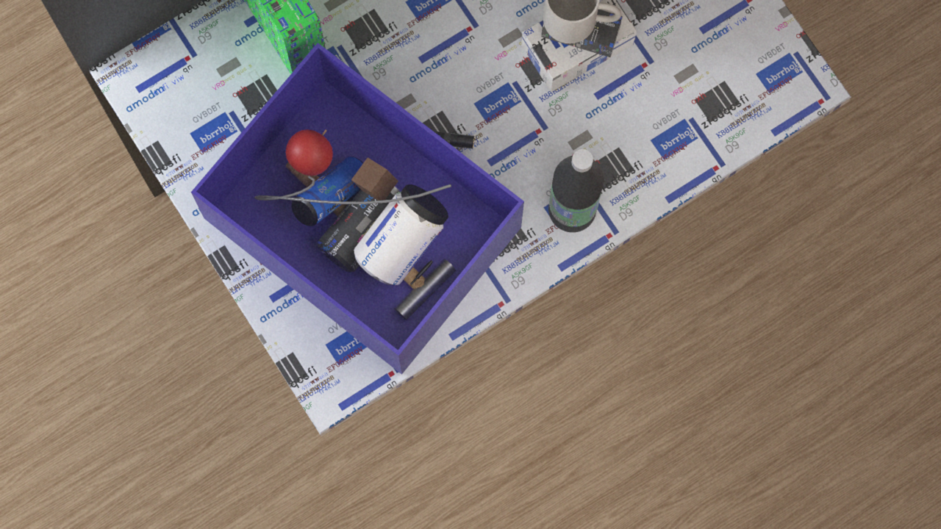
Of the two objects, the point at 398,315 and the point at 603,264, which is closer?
the point at 398,315

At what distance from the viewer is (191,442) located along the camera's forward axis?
13.586 ft

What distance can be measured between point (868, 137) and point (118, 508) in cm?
163.7

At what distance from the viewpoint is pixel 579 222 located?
3.33 meters

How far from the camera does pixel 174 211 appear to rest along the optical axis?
4.24m

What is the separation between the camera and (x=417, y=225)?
3.23 m

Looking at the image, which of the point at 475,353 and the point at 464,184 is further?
the point at 475,353

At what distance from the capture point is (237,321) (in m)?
4.19

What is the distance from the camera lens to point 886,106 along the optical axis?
428.9 cm

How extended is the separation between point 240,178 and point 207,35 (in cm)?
24.8

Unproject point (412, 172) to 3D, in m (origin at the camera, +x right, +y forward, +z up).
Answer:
(-0.093, 3.410, 0.146)

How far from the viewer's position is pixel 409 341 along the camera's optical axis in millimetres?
3182

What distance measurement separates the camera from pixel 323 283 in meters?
3.37

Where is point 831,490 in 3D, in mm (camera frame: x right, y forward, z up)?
(690, 4124, -433)

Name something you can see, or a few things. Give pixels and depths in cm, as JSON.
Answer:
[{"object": "mug", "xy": [575, 18], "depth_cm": 333.6}, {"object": "battery", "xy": [457, 139], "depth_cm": 340.4}]

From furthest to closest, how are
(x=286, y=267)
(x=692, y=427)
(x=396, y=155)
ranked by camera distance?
(x=692, y=427)
(x=396, y=155)
(x=286, y=267)

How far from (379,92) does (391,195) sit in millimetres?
168

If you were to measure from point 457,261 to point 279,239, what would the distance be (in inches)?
11.10
